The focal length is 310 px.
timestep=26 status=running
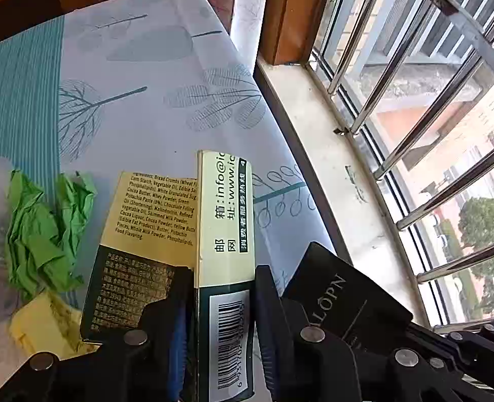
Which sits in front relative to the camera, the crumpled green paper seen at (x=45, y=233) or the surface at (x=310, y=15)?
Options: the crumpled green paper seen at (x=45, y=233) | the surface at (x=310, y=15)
the crumpled green paper seen at (x=45, y=233)
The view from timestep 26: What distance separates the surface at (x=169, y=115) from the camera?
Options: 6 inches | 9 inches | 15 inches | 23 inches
9 inches
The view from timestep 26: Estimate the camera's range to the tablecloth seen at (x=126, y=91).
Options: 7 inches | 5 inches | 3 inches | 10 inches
10 inches
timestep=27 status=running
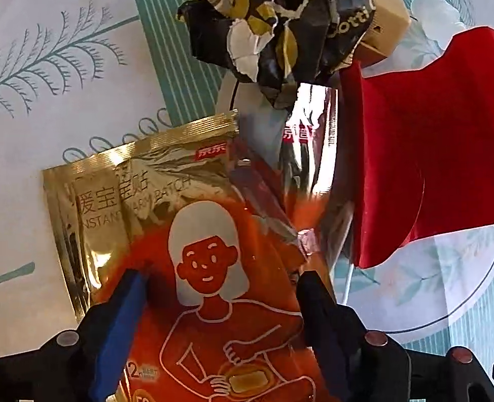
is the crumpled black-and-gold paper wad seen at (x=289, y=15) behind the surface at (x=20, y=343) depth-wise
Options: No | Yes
No
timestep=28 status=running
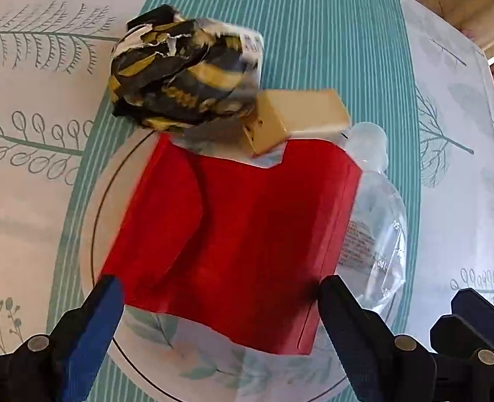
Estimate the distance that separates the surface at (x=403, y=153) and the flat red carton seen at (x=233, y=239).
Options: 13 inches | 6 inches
6 inches
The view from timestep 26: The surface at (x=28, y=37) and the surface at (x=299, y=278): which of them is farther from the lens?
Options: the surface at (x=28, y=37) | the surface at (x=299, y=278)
the surface at (x=28, y=37)
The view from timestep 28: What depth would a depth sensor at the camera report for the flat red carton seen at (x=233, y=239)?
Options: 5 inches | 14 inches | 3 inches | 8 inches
5 inches
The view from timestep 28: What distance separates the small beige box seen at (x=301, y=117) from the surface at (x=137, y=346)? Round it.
5 inches
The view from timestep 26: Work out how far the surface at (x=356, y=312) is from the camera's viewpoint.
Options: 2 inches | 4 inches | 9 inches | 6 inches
6 inches
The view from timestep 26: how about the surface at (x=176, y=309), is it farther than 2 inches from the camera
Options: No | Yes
Yes
